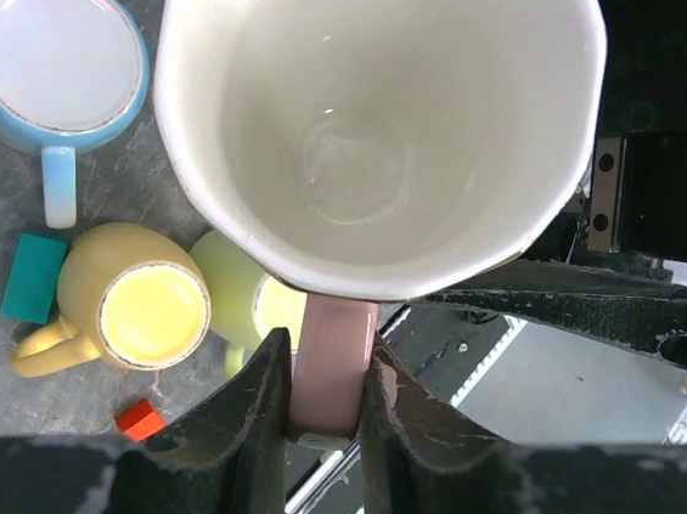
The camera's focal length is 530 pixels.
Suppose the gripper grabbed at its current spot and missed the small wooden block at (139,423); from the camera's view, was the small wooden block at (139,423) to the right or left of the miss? Left
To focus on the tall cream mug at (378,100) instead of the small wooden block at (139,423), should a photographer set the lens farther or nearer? Nearer
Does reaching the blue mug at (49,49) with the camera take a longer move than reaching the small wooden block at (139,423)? No
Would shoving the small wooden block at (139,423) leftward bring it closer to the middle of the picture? No
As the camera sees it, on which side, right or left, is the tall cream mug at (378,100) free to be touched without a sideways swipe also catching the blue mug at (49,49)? Right
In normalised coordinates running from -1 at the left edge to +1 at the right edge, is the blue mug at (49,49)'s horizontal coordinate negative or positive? Negative
